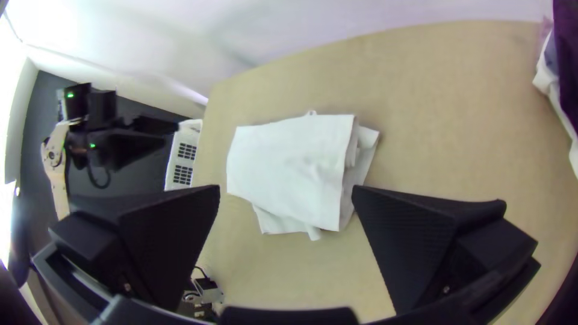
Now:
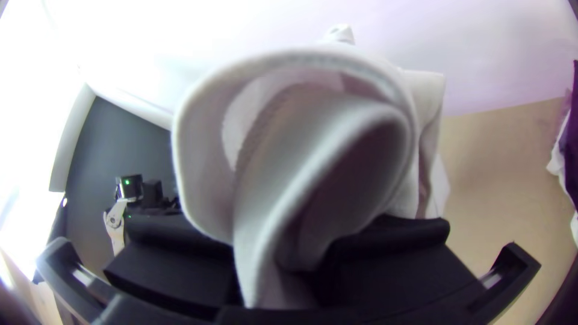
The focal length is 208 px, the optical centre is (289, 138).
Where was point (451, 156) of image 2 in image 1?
[411, 65]
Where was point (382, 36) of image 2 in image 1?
out of view
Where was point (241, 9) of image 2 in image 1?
out of view
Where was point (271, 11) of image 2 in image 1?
out of view
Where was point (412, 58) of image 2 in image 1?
out of view
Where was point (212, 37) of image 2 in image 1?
out of view
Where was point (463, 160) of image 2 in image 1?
[427, 69]
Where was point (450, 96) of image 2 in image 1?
[404, 14]
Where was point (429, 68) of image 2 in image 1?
out of view
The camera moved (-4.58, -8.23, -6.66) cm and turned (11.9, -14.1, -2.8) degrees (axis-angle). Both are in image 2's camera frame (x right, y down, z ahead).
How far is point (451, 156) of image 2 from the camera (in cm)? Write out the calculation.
Match in image 1: (411, 65)
Lens distortion: too large to triangulate
Depth by eye ≈ 29.2 cm
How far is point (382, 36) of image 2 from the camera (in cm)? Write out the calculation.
Match in image 1: out of view, so can't triangulate
Depth by eye ≈ 31.8 cm
